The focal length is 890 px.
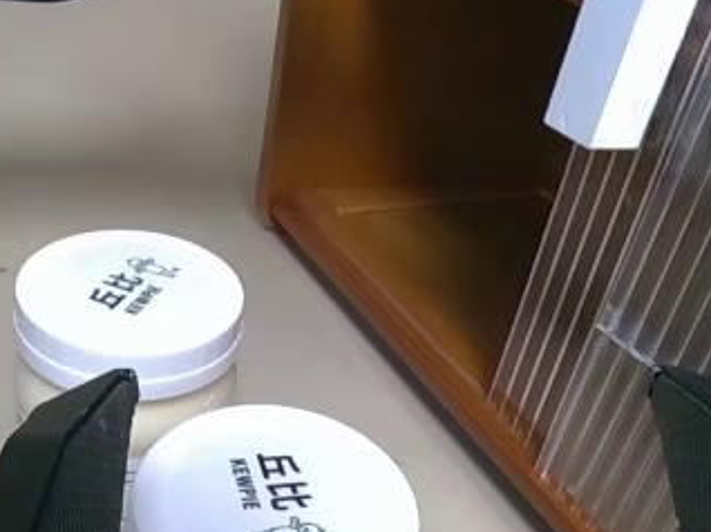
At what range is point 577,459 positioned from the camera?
0.267 meters

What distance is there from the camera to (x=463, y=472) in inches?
12.03

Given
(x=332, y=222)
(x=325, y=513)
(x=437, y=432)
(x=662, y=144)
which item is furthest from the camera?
(x=332, y=222)

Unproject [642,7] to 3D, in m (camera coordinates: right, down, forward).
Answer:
(0.067, -0.060, 0.212)

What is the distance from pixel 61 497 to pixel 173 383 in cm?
11.1

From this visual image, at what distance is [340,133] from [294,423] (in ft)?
0.830

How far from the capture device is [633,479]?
0.248 meters

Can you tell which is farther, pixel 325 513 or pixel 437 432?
pixel 437 432

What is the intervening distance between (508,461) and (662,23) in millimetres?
143

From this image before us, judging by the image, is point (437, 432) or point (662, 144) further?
point (437, 432)

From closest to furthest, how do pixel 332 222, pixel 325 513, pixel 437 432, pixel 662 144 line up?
pixel 325 513
pixel 662 144
pixel 437 432
pixel 332 222

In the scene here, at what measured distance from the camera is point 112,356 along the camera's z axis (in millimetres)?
182

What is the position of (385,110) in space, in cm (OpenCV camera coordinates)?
(1.4, -7.1, 41.4)

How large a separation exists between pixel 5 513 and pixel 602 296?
8.17 inches

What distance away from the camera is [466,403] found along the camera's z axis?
307 millimetres

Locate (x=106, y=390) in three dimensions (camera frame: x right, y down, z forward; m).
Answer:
(-0.029, 0.014, 0.100)

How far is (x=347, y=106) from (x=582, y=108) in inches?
7.53

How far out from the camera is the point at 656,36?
218 mm

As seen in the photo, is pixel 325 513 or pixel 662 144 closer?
pixel 325 513

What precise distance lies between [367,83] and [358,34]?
0.91 inches

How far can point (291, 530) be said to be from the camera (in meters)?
0.151

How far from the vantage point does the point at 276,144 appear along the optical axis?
15.76 inches

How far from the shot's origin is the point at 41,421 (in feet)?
0.292
